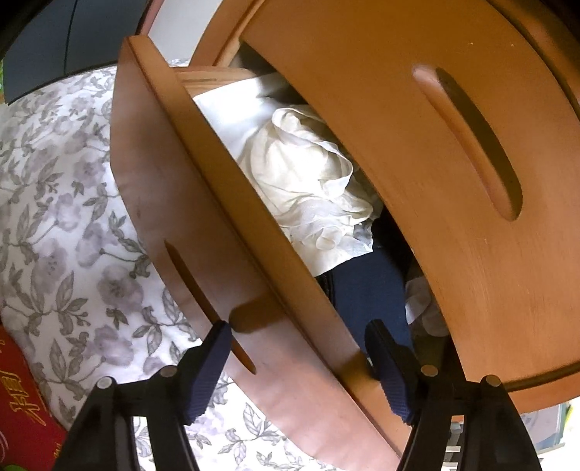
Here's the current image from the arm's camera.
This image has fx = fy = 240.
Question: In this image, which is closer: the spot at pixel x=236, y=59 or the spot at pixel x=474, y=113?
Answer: In this photo, of the spot at pixel x=236, y=59 and the spot at pixel x=474, y=113, the one closer to the camera is the spot at pixel x=474, y=113.

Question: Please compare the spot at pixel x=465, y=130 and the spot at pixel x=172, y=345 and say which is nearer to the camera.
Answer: Of the spot at pixel x=172, y=345 and the spot at pixel x=465, y=130, the one nearer the lens is the spot at pixel x=465, y=130.

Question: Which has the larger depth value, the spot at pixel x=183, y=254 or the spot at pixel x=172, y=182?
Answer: Of the spot at pixel x=183, y=254 and the spot at pixel x=172, y=182, the more distant from the viewpoint is the spot at pixel x=183, y=254.

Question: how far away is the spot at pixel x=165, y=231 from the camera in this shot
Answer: The estimated depth of the spot at pixel x=165, y=231 from the camera is 13.3 cm.

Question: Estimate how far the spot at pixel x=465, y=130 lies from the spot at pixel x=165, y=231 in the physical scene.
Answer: A string stretched from the spot at pixel x=165, y=231 to the spot at pixel x=465, y=130 would measure 18.6 cm.

